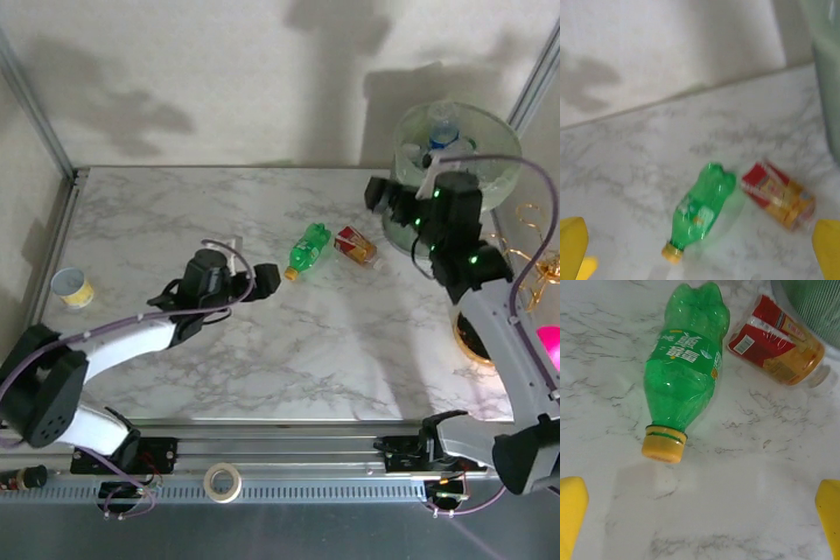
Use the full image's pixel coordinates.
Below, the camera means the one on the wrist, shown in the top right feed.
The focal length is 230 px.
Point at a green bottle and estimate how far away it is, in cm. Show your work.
Location: (702, 210)
Endpoints: (671, 251), (725, 171)
Apparent size = √((725 - 671)² + (251 - 171)²) = 97 px
Actual size ≈ 14.2 cm
Depth = focal length · actual size / apparent size = 230 · 14.2 / 97 = 33.7 cm
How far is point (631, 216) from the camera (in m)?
0.45
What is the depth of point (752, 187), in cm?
31.7
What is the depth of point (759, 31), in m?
0.44
